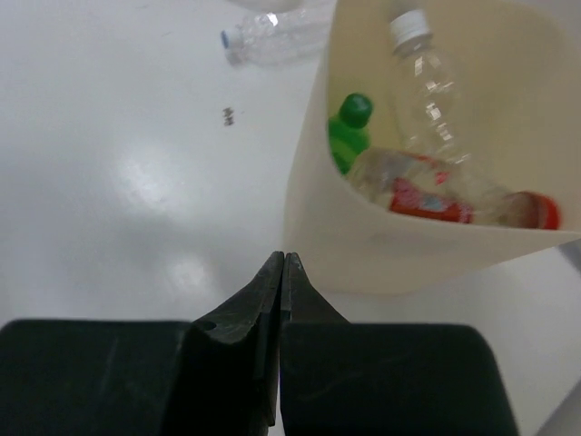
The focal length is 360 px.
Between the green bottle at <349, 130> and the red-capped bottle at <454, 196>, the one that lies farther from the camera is the green bottle.
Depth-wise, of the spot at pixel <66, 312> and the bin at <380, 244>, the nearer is the bin at <380, 244>.
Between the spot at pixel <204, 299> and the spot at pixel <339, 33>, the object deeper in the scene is the spot at pixel <204, 299>.
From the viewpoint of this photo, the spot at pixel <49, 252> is 39.3 centimetres away.
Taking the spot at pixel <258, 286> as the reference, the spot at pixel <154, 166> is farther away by 35.1 centimetres.
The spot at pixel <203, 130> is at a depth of 48.8 centimetres.
